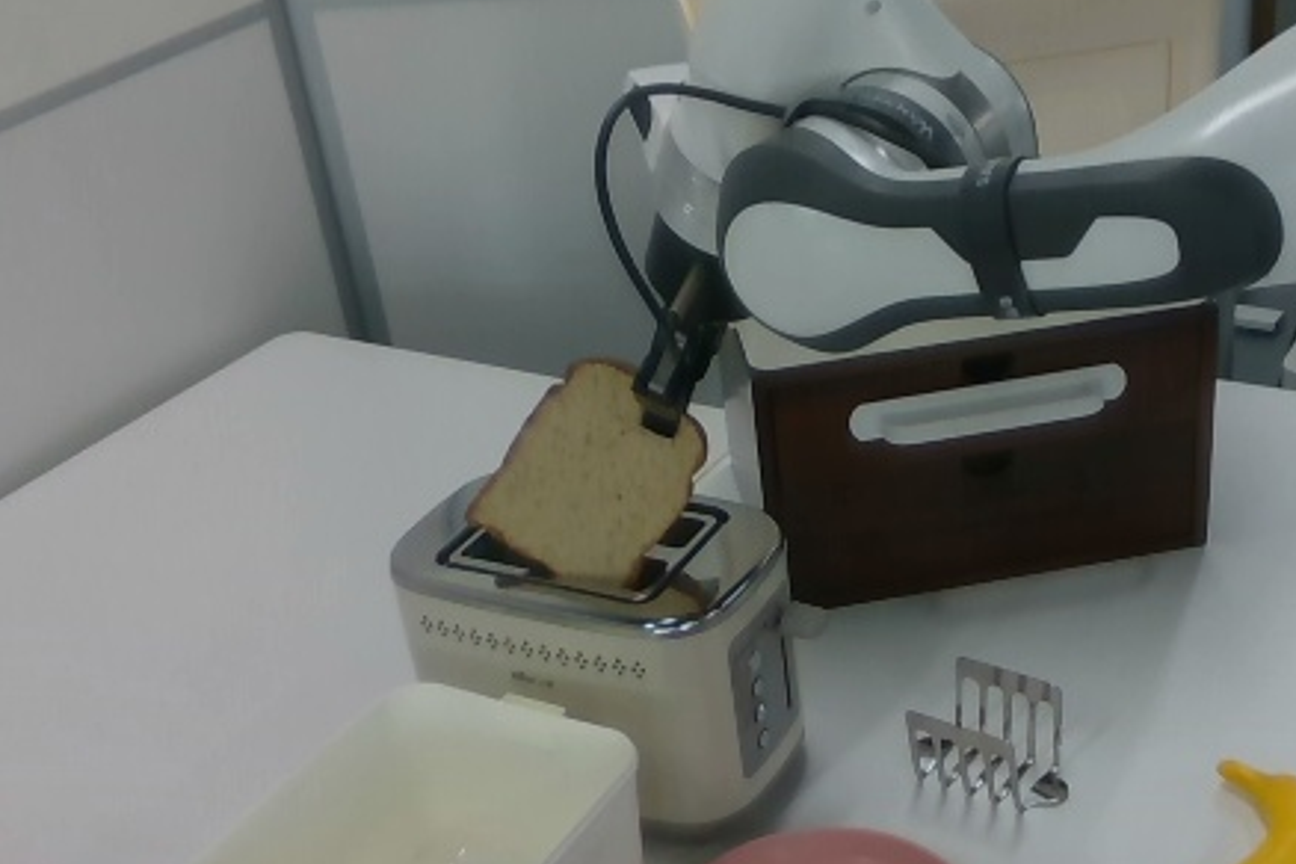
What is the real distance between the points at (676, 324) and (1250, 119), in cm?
38.4
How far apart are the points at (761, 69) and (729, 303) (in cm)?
16.2
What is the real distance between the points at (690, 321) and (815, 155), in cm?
22.4
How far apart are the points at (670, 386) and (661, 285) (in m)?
0.06
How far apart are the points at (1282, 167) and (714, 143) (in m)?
0.31
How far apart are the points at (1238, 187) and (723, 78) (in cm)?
27.7
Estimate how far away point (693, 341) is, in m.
1.00
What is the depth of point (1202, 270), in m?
0.71
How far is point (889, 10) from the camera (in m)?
0.82
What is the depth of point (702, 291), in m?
0.97
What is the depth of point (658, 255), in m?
0.97
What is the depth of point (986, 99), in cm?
83.8
